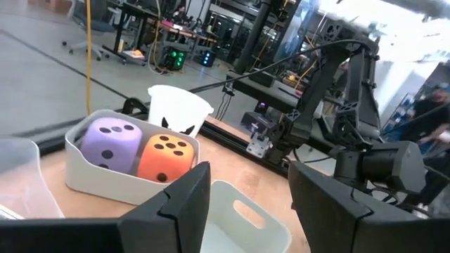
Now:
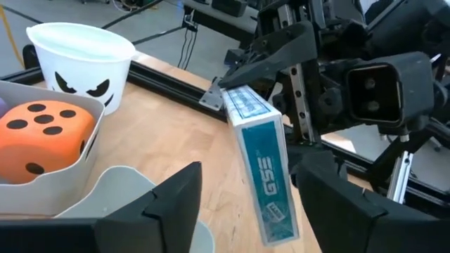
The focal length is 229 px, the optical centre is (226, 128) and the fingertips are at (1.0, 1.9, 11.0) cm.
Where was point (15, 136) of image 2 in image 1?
[159, 153]
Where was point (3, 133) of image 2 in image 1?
[153, 150]
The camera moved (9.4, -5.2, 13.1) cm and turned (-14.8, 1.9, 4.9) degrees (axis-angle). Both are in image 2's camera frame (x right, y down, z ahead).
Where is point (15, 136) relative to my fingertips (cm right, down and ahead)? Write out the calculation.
Match in image 1: (159, 153)
Lens distortion: small
Corrected for the turn = (159, 153) rotated by (14.8, -1.9, -4.9) degrees = (150, 100)
Disparity in x = 150 − 15 = 135 px
Pixels from centre = 150 − 226 = -76 px
Depth = (focal length × move right − pixels from centre × move ahead) / disparity = (229 × 9.4 − (-76) × 13.1) / 135 = (2152.6 − (-995.6)) / 135 = 3148.2 / 135 = 23.3 cm
Right of the camera ≈ -21.9 cm
Down from the camera ≈ 0.8 cm
From the fingertips = (right, down, depth) − fingertips = (-21.9, 0.8, 23.3) − (1.0, 1.9, 11.0) = (-22.9, -1.1, 12.3) cm
Between the fingers? no
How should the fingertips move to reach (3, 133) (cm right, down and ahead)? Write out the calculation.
Match in image 1: (153, 150)
Lens distortion: small
Corrected for the turn = (153, 150) rotated by (14.8, -1.9, -4.9) degrees = (144, 97)
Disparity in x = 144 − 3 = 141 px
Pixels from centre = 144 − 226 = -82 px
Depth = (focal length × move right − pixels from centre × move ahead) / disparity = (229 × 9.4 − (-82) × 13.1) / 141 = (2152.6 − (-1074.2)) / 141 = 3226.8 / 141 = 22.9 cm
Right of the camera ≈ -22.6 cm
Down from the camera ≈ 0.4 cm
From the fingertips = (right, down, depth) − fingertips = (-22.6, 0.4, 22.9) − (1.0, 1.9, 11.0) = (-23.6, -1.5, 11.9) cm
Between the fingers? no
